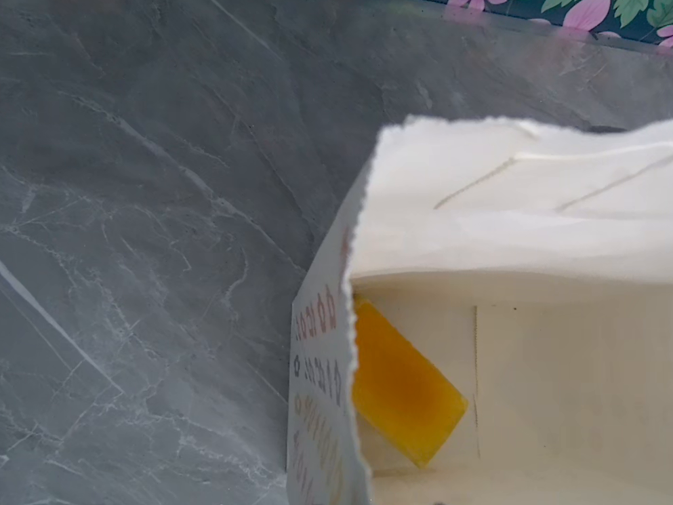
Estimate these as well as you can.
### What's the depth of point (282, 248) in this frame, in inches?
13.6 inches

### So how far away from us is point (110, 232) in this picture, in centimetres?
33.1 centimetres

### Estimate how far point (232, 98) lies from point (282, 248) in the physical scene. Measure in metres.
0.119 metres

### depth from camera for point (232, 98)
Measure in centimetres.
37.0 centimetres

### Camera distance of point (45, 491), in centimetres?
28.6 centimetres

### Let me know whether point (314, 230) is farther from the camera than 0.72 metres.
No

